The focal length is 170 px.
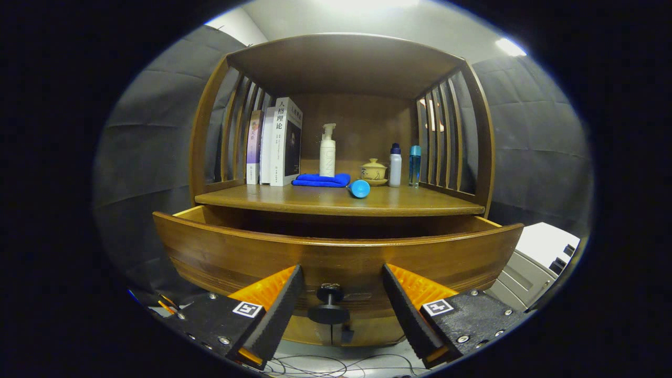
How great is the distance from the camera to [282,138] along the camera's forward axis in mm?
379

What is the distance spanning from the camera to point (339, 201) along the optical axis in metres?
0.261

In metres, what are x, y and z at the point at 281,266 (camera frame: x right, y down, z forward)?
(-0.053, 0.072, 0.135)

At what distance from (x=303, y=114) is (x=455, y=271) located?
0.625 metres

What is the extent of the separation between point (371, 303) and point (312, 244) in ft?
0.322

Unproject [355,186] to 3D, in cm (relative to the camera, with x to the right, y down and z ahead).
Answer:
(2.5, -1.8, 28.8)

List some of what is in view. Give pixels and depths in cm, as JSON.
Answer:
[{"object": "countertop", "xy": [336, 200], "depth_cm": 26.9}]

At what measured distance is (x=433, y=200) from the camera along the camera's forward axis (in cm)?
28.1

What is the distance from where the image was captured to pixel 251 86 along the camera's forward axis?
0.347 meters

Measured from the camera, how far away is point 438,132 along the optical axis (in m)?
0.389

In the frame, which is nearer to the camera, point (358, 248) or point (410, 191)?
point (358, 248)

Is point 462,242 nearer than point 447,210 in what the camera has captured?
Yes

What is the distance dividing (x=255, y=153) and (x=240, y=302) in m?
0.426

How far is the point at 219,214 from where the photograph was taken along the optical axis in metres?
0.279

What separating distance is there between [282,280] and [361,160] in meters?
0.508

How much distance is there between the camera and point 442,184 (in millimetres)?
391

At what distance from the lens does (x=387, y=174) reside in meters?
0.474

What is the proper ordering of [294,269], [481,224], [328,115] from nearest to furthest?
1. [294,269]
2. [481,224]
3. [328,115]
